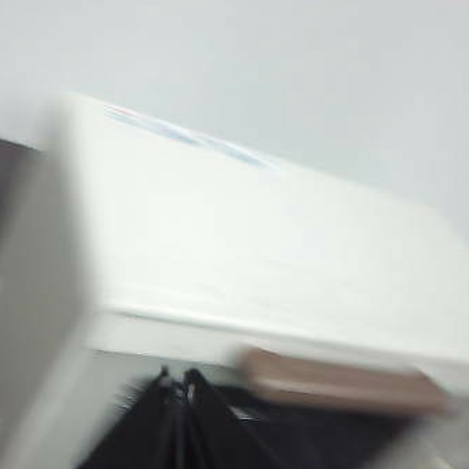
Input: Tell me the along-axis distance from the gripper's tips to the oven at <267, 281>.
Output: Approximately 20.1 cm.
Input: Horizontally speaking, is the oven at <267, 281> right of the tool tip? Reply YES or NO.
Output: YES.
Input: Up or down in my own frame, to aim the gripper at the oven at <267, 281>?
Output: Down.
